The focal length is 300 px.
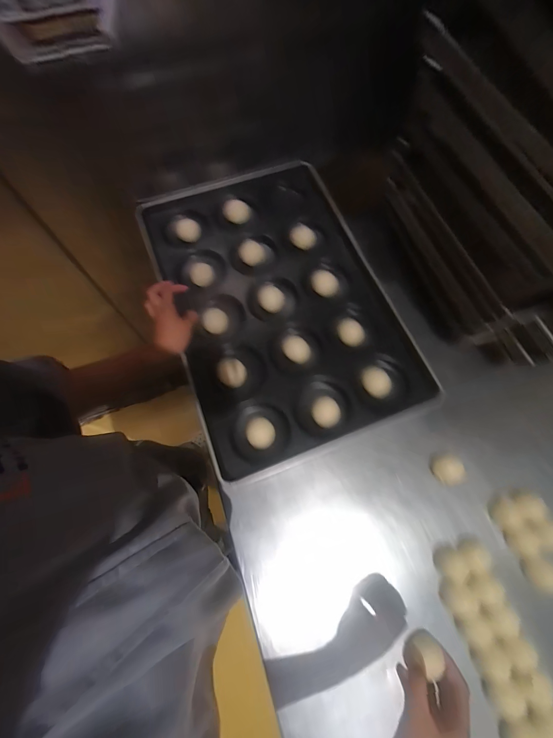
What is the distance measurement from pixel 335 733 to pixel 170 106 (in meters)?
1.04

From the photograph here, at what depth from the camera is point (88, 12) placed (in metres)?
0.37

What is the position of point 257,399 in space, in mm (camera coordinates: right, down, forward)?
(-34, 54, 533)

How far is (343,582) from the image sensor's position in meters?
0.49

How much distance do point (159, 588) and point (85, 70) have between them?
65.7 cm

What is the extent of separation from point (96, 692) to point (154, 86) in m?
0.71

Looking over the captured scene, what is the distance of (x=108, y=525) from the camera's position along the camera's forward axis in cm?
21.9

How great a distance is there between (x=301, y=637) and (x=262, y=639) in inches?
2.34

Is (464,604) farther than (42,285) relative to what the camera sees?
No

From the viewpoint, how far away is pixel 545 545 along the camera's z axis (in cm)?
48.9

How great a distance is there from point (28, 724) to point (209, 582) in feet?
0.41

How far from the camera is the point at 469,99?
1.591 feet

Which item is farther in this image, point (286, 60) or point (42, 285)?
point (42, 285)

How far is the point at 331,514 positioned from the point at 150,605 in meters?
0.39

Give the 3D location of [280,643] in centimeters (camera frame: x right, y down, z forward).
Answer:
(0.6, 42.0, 46.5)

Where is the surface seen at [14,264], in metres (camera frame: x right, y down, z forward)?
(-0.585, -0.232, 0.680)

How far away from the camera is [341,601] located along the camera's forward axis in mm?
482

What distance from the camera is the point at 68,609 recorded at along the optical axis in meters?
0.17

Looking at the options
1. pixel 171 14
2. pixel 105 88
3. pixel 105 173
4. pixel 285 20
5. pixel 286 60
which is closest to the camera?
pixel 171 14

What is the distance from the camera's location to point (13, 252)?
65.8cm

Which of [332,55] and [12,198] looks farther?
[332,55]

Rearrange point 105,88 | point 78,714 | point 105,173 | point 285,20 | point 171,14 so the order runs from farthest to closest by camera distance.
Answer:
point 105,173, point 285,20, point 105,88, point 171,14, point 78,714

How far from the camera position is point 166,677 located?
19.7 centimetres
